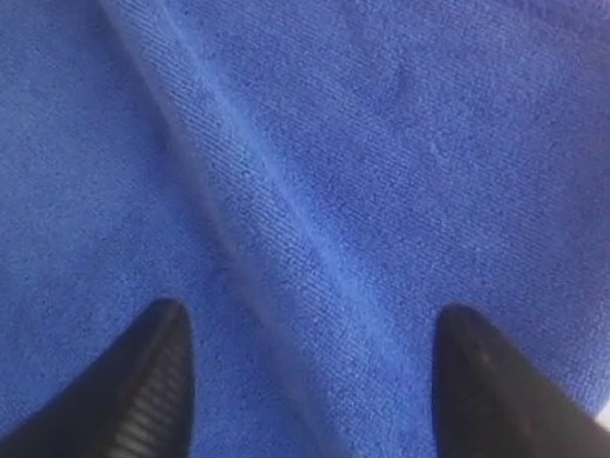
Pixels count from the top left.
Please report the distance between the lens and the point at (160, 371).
3.9 inches
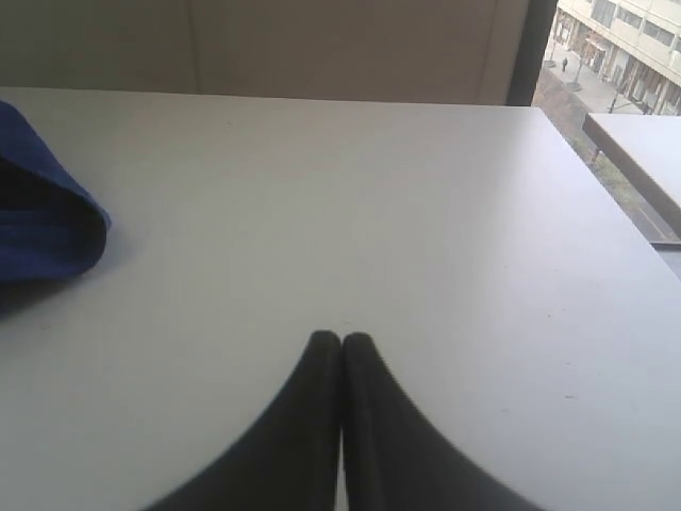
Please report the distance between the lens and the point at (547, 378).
12.9 inches
